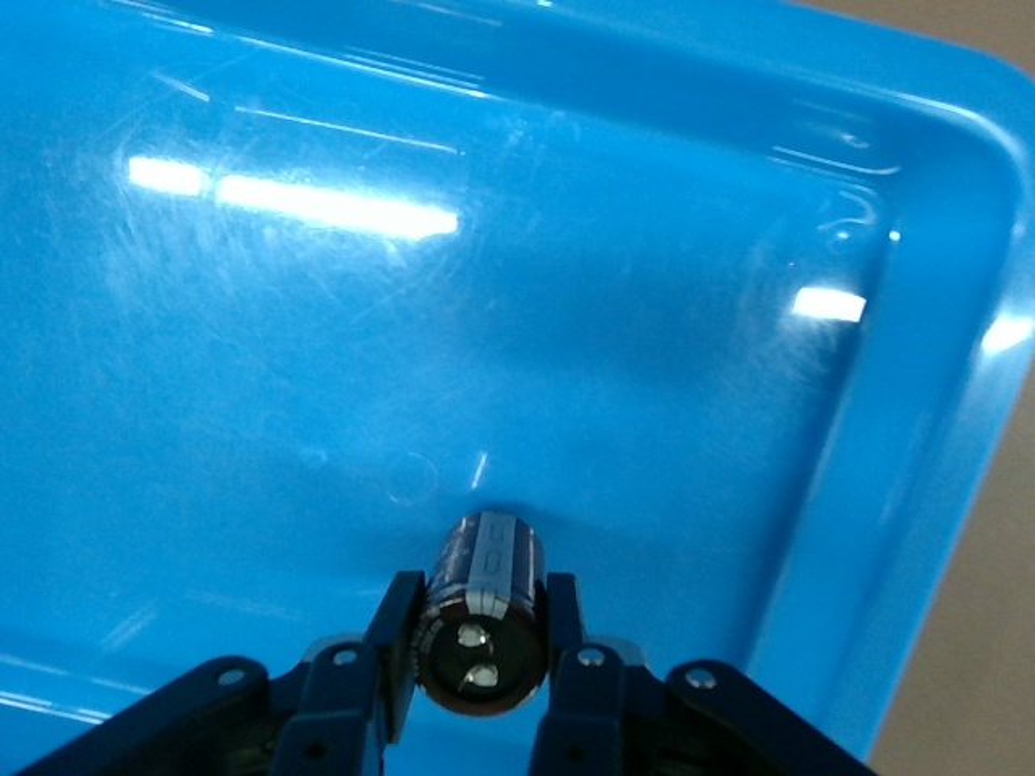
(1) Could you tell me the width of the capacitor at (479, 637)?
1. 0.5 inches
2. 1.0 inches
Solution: 2.
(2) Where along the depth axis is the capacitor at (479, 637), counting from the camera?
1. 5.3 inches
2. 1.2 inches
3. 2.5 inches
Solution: 1.
